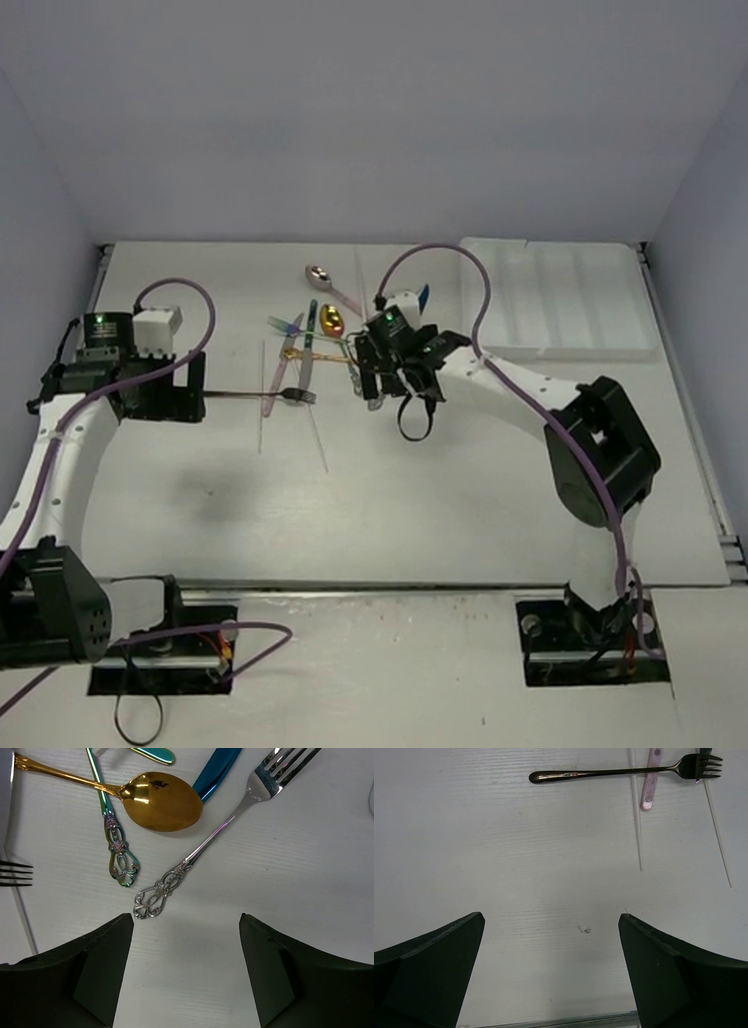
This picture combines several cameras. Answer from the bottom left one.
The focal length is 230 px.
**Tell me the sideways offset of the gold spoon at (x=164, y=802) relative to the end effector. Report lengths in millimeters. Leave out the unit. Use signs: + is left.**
15

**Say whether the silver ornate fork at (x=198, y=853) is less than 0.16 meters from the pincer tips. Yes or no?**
yes

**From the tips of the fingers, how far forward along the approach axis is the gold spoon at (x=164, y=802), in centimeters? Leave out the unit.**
7.0

